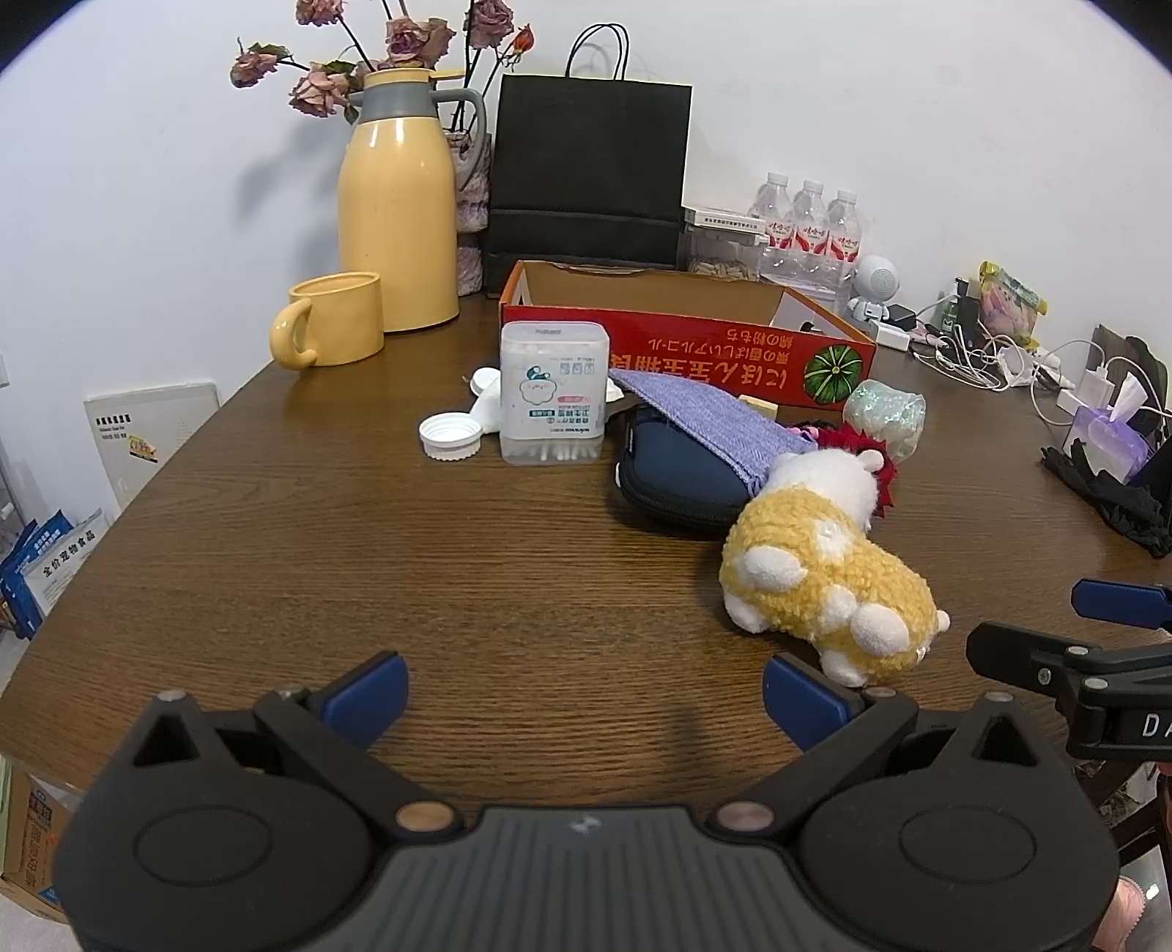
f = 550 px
Query: If this scene were split into depth-ordered layers for compositing, would the layer for the navy pouch sit above the layer for the yellow jug?
Result: yes
Query: Which direction, right or left, in the image should the navy pouch be carried to place it onto the yellow jug?
Result: left
Query: If a horizontal line swept up the image from its bottom edge, which would it touch first, the yellow jug or the navy pouch?
Result: the navy pouch
Query: If the aim is to nudge the yellow jug so it ends up further from the navy pouch, should the gripper contact the yellow jug on its left or right side from the camera's perspective?
Result: right
Query: If a function returns true when its first argument is farther from the camera, does `check(the navy pouch, the yellow jug)` return true?
Result: no
Query: If a horizontal line sweeps down the photo from its top edge, which would it touch first, the yellow jug or the navy pouch?
Result: the yellow jug
